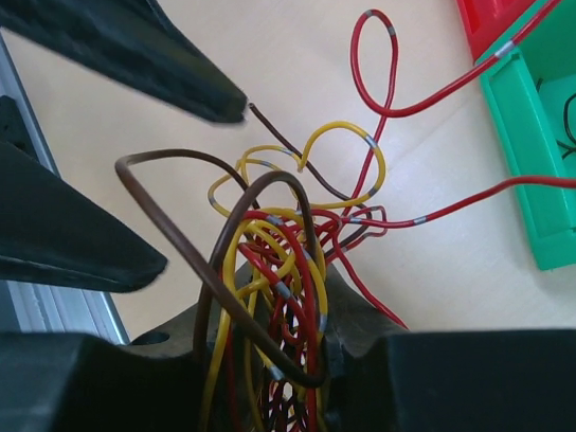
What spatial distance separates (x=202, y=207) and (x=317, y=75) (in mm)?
133

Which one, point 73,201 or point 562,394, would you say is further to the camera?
point 73,201

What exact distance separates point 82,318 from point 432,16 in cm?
35.4

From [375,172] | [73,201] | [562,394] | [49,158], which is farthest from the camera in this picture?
[49,158]

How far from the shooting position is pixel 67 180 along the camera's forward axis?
1.323 feet

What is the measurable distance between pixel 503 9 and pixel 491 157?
0.268ft

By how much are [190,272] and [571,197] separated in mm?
246

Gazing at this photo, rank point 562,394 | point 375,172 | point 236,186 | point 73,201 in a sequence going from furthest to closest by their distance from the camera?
point 236,186 > point 375,172 > point 73,201 > point 562,394

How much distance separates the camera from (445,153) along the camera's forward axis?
25.6 centimetres

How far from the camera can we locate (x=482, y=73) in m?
0.22

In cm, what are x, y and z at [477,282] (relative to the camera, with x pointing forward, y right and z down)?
(23.0, 10.6, 3.7)

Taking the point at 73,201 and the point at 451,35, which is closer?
the point at 73,201

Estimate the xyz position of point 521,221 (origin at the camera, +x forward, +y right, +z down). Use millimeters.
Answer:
(228, 131, 3)

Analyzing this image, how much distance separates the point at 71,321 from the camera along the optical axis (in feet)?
1.15

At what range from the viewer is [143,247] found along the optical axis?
4.17 inches

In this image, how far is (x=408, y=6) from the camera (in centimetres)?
29.4

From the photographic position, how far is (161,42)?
7.6 centimetres

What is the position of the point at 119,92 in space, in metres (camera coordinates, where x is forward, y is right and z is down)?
(0.407, -0.163, -0.120)

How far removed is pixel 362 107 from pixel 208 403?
25.3 cm

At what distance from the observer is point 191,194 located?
0.34 meters

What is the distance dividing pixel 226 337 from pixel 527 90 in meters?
0.20

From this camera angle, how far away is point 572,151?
0.22 m
